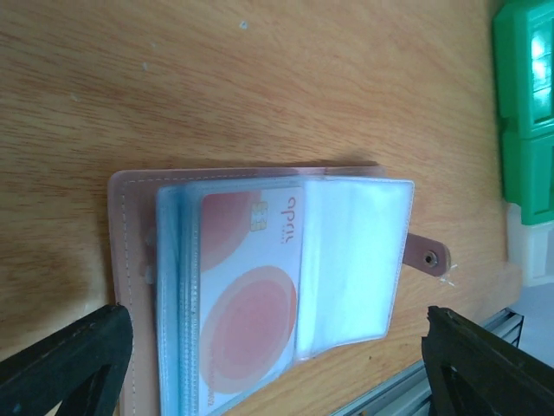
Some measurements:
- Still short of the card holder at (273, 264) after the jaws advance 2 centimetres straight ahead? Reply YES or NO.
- YES
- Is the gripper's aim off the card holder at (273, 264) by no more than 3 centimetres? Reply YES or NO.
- YES
